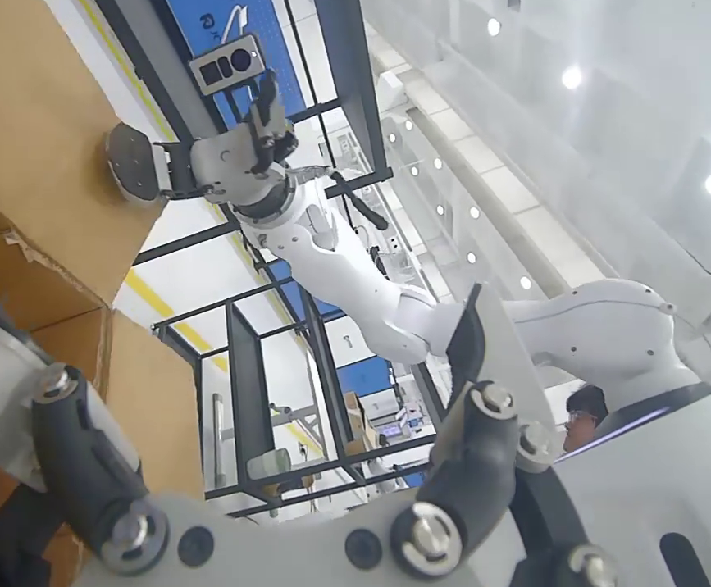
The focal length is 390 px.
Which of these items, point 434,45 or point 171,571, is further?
point 434,45

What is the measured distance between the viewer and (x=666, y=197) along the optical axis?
4.77 metres

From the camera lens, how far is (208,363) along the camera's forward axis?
2143 mm

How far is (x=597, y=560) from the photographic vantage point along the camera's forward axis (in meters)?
0.07

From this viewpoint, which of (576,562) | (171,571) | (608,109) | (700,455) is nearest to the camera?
(171,571)

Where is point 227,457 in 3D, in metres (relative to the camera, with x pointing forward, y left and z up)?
(1.949, 0.643, -0.839)

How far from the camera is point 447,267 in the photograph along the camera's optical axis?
609.2 cm

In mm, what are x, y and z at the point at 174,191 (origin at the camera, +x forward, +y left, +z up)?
(277, 137, 78)

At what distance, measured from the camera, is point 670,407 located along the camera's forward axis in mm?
421

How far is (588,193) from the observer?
5.25 meters

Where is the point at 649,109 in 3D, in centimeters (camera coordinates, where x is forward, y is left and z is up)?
(426.5, -299.1, 186.8)

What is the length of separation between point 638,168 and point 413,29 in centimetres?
330.2

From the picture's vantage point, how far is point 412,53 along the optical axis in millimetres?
5479

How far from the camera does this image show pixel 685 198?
4.58 metres

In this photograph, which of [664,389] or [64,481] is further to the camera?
[664,389]

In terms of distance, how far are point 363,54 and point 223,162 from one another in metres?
0.50

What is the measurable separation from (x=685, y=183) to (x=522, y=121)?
72.16 inches

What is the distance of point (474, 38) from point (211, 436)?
5.46 metres

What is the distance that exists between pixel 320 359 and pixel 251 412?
334mm

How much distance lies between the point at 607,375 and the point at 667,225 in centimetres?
561.1

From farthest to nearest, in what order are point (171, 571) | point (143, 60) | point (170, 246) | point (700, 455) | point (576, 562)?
point (170, 246)
point (143, 60)
point (700, 455)
point (576, 562)
point (171, 571)

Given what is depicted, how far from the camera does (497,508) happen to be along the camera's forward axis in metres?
0.07

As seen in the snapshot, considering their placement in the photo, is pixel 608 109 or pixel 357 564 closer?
pixel 357 564
